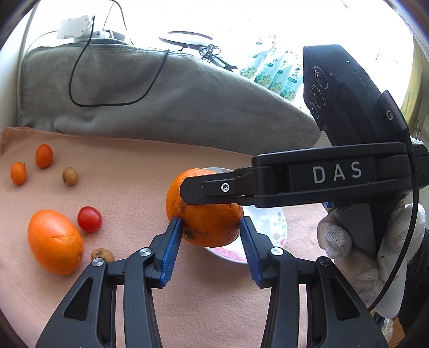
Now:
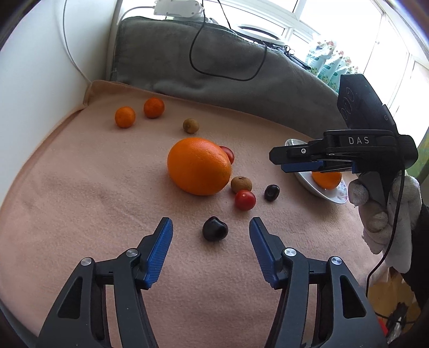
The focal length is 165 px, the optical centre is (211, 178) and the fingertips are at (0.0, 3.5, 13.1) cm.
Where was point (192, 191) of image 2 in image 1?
[50, 270]
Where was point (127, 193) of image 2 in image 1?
[14, 267]
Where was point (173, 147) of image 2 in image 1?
[30, 220]
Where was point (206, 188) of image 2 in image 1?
[57, 269]
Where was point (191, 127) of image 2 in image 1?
[67, 180]
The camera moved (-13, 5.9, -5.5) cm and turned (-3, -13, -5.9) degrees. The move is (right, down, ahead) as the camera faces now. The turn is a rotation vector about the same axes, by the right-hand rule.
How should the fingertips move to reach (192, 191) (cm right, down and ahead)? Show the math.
In image 1: (50, 270)
Lens distortion: too large to triangulate
Estimated depth ≈ 18.0 cm
Right of the camera = (x - centre x) · depth / focal length = (192 - 211) · 18.0 / 165 = -2.1 cm
Down from the camera = (y - centre y) · depth / focal length = (191 - 178) · 18.0 / 165 = 1.4 cm
Offset = (right, down, depth) - fingertips = (-2.1, 1.4, 18.0) - (0.0, 3.5, 13.1) = (-2.1, -2.1, 4.9) cm
Between the fingers? no
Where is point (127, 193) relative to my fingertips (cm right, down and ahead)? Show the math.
In image 1: (14, 267)
Lens distortion: too large to triangulate
Estimated depth ≈ 16.4 cm
Right of the camera ≈ -9.2 cm
Down from the camera ≈ 1.7 cm
Offset = (right, down, depth) - fingertips = (-9.2, 1.7, 16.4) - (0.0, 3.5, 13.1) = (-9.2, -1.8, 3.3) cm
Between the fingers? no
